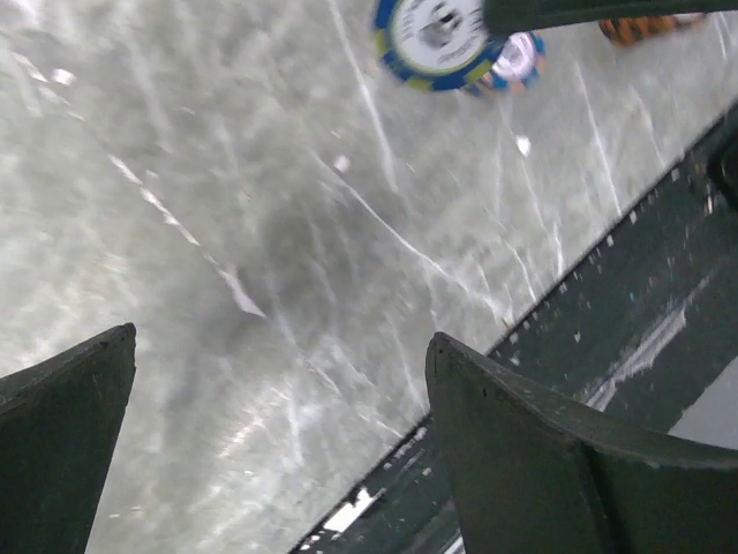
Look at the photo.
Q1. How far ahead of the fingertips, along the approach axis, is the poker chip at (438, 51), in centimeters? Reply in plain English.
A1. The fingertips would draw level with the poker chip at (438, 51) after a forward move of 6.6 cm.

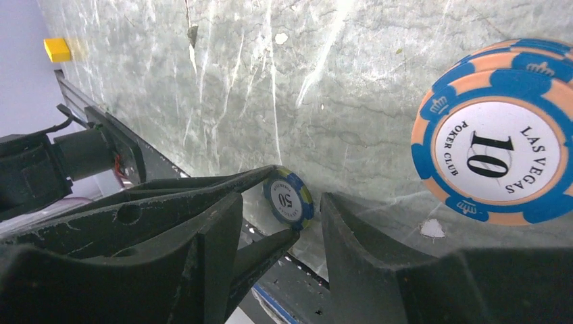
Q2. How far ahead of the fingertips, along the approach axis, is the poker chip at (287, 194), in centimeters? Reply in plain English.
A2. The fingertips would draw level with the poker chip at (287, 194) after a forward move of 1.4 cm.

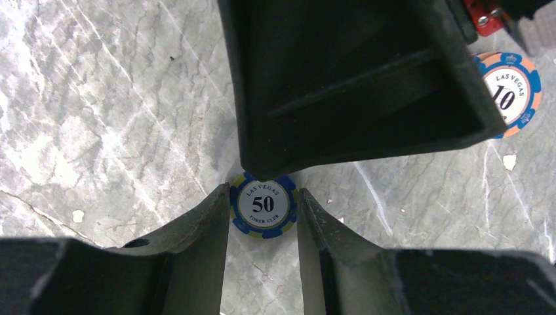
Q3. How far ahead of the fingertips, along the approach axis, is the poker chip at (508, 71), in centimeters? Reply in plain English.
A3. The fingertips would draw level with the poker chip at (508, 71) after a forward move of 3.4 cm.

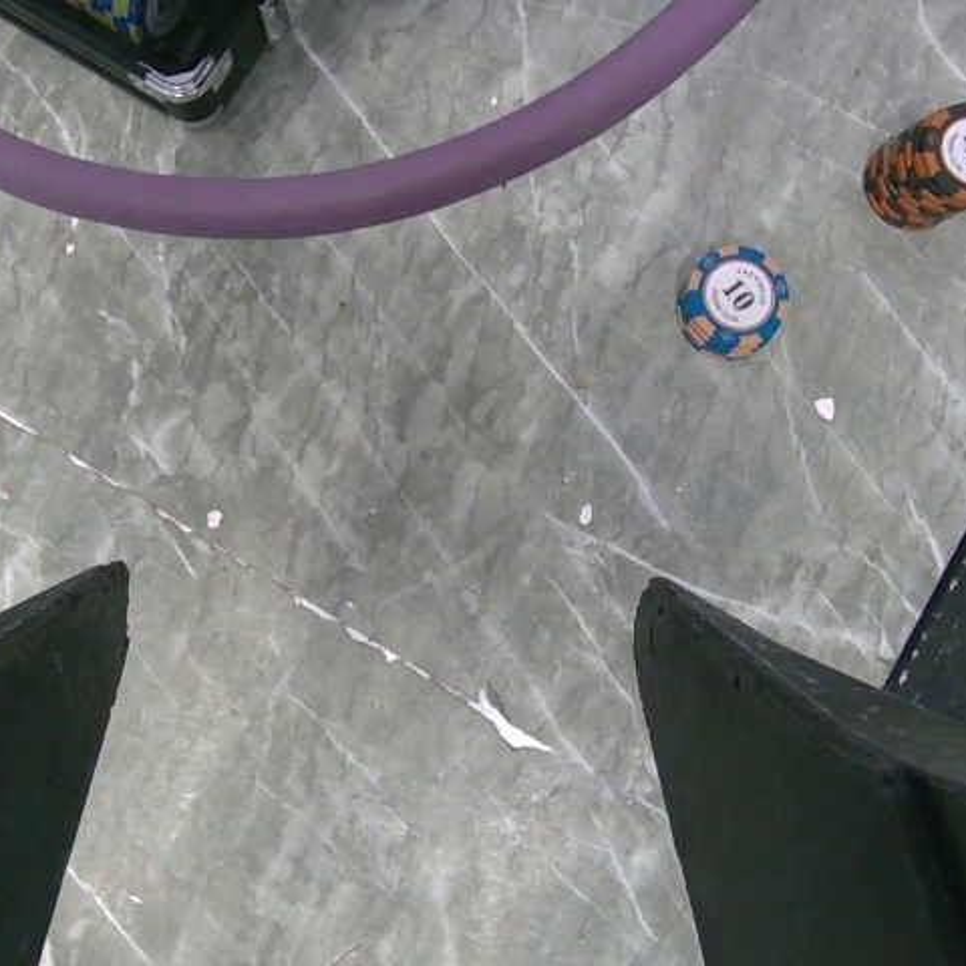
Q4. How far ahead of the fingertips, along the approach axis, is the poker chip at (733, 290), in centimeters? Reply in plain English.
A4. The fingertips would draw level with the poker chip at (733, 290) after a forward move of 19.2 cm.

